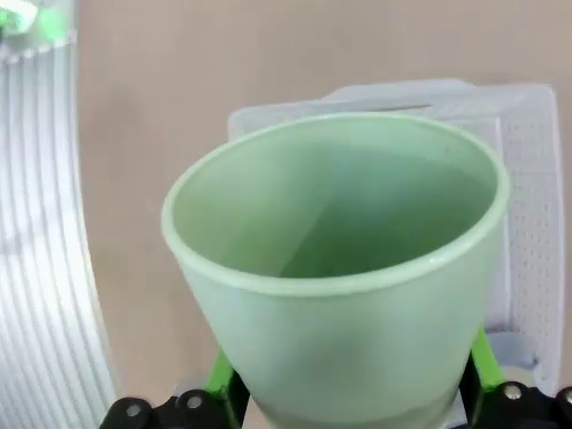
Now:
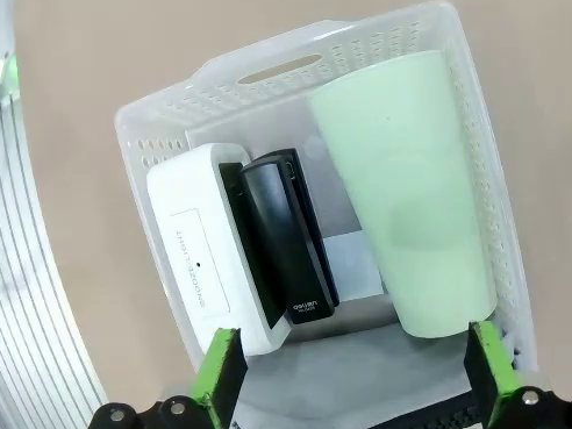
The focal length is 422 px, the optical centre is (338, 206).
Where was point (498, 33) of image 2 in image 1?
[561, 110]
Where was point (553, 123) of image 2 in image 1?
out of view
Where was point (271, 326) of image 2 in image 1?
moved
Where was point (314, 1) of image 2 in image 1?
[426, 54]
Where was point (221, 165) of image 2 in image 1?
moved
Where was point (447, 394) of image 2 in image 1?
hidden
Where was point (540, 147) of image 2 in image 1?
out of view
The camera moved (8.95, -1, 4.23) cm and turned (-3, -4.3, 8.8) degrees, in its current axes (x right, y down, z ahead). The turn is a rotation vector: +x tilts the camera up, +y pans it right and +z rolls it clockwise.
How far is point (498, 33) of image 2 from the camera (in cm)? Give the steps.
In image 1: (561, 110)
Lens distortion: too large to triangulate
Estimated depth: about 26.3 cm
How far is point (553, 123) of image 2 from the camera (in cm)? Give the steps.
In image 1: out of view, so can't triangulate
Estimated depth: about 27.1 cm
